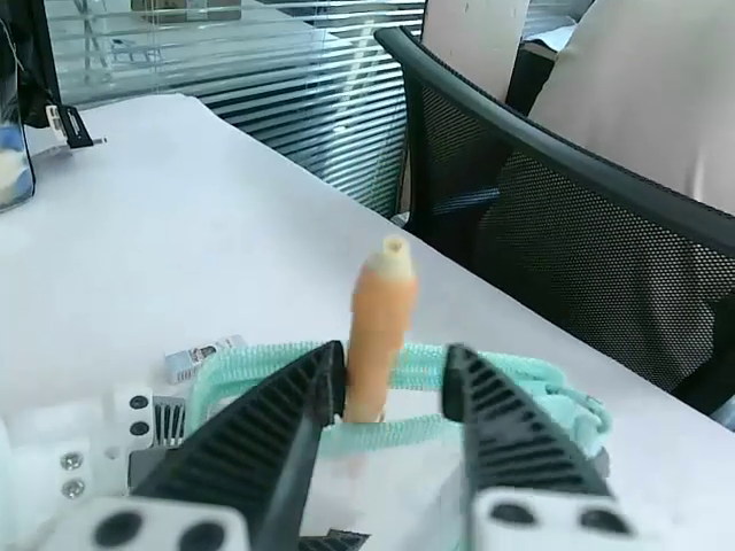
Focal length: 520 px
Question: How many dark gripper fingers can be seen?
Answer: There are two dark gripper fingers.

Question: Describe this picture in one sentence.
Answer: A robot gripper is at an orange object with a pale tip above a white table, with a mint-green band behind it and a black office chair beside the table.

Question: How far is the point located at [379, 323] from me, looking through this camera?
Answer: 13.1 centimetres

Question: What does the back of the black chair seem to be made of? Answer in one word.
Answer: Mesh

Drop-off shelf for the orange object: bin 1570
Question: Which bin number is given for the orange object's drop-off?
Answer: The orange object should go to bin 1570.

